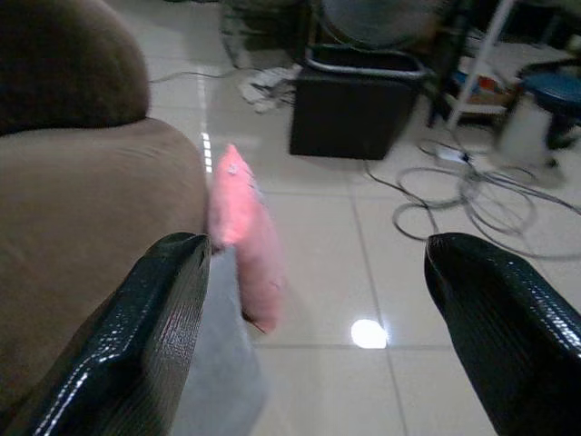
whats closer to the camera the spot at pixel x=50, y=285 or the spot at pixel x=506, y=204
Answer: The spot at pixel x=50, y=285
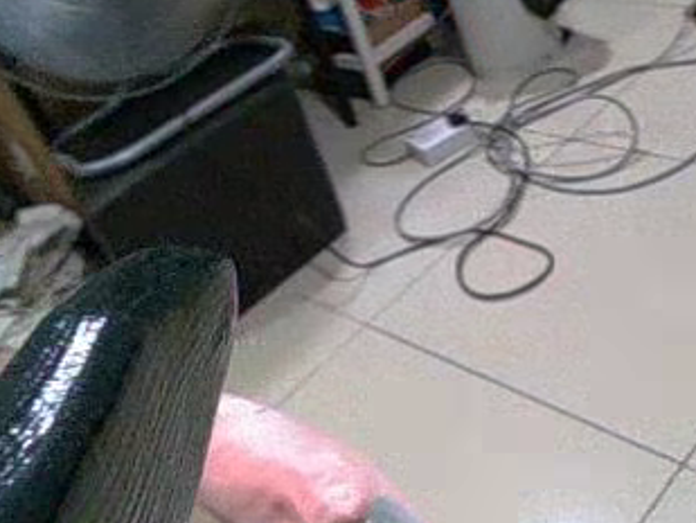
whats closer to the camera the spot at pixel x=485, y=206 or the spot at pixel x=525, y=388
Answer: The spot at pixel x=525, y=388
